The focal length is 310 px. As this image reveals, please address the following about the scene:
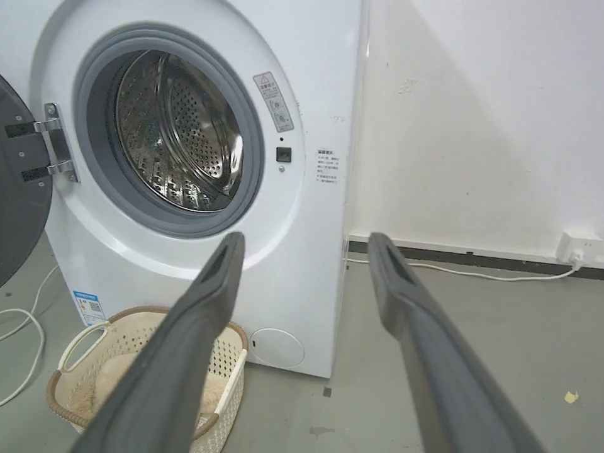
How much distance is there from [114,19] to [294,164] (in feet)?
1.066

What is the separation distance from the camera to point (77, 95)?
487mm

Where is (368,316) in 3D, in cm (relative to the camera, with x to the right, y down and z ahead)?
(17.9, 24.1, 84.0)

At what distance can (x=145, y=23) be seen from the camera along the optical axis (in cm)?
41.7

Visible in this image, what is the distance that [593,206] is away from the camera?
2.871 feet

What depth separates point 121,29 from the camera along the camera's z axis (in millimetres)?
433

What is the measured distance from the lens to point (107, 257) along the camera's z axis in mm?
609

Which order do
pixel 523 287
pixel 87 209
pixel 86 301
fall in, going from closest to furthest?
1. pixel 87 209
2. pixel 86 301
3. pixel 523 287

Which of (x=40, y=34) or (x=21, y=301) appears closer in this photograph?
(x=40, y=34)

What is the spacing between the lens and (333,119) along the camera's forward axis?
39.9 centimetres

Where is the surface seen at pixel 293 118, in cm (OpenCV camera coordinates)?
(-1.2, -14.9, 42.6)

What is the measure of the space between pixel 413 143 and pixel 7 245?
0.954 meters

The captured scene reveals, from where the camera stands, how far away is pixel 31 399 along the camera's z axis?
0.601 metres

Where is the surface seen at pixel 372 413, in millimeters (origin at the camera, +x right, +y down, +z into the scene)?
(137, 365, 604)

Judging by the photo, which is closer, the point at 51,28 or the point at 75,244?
the point at 51,28

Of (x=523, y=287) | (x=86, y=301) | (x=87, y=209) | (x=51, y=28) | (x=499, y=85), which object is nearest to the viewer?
(x=51, y=28)

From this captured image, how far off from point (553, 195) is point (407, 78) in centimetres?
54.7

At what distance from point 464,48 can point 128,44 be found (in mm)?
766

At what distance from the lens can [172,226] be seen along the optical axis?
566 millimetres

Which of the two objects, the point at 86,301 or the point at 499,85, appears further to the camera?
the point at 499,85

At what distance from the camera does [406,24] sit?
2.537 feet

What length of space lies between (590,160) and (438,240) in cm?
45.4

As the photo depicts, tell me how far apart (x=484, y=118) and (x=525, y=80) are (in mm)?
126
